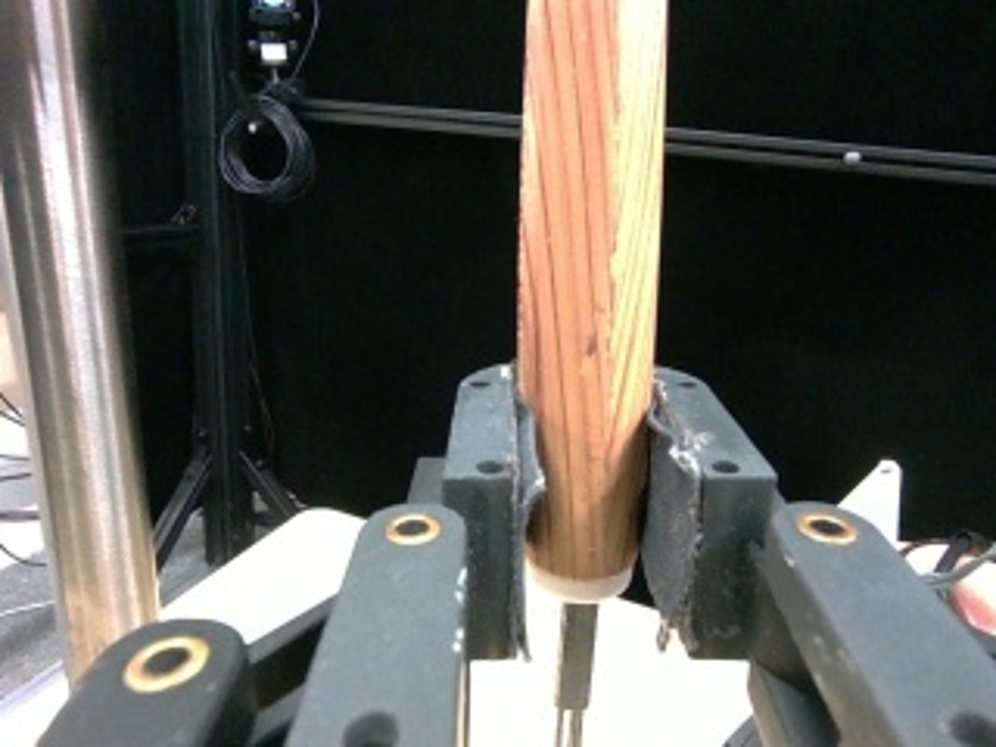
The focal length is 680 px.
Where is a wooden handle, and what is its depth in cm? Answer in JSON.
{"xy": [592, 101], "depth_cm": 8.4}
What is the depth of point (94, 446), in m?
0.120
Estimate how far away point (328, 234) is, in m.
1.228
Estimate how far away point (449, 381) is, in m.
1.235
